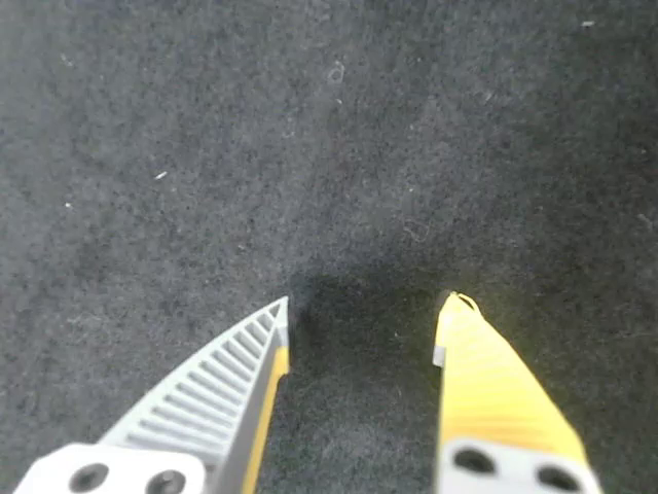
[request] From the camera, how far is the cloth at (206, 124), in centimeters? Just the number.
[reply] 12.3
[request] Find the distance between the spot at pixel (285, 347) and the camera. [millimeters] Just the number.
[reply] 114
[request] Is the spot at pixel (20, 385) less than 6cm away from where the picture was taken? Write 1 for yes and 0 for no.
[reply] 0
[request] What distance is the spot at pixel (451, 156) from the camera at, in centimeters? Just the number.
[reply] 12.1
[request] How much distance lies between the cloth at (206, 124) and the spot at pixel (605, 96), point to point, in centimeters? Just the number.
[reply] 10.1
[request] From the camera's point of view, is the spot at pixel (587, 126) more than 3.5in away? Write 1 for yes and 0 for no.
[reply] 1
